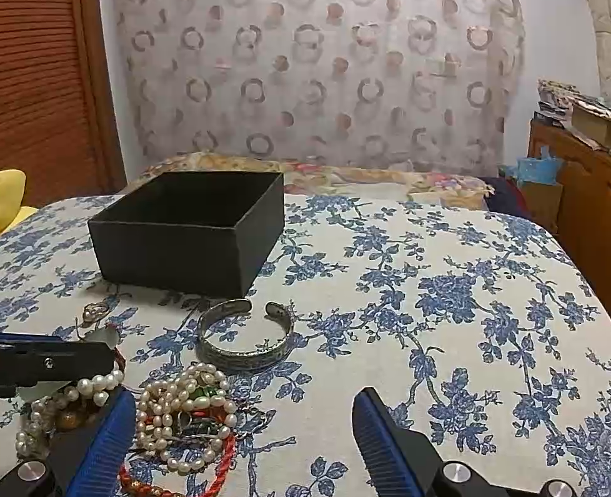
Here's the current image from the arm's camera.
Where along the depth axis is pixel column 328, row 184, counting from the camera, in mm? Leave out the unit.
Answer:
1312
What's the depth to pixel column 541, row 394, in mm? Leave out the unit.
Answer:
190
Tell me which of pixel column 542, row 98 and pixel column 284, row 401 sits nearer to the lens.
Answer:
pixel column 284, row 401
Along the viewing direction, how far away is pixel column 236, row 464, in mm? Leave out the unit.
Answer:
156
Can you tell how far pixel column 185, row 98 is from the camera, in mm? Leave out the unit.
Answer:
2090
